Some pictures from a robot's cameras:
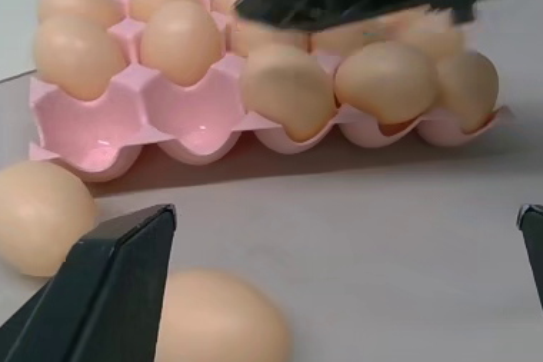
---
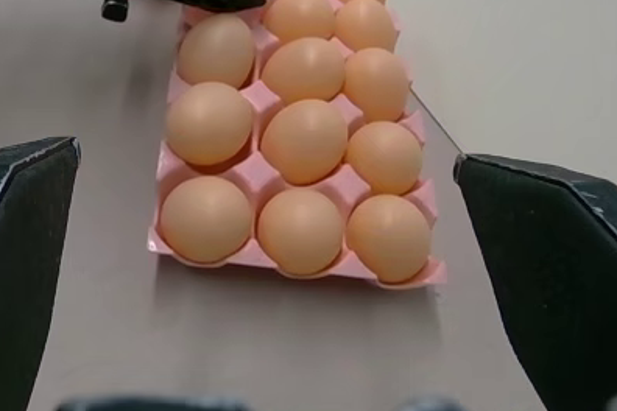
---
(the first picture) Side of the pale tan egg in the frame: left.
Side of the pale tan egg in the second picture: left.
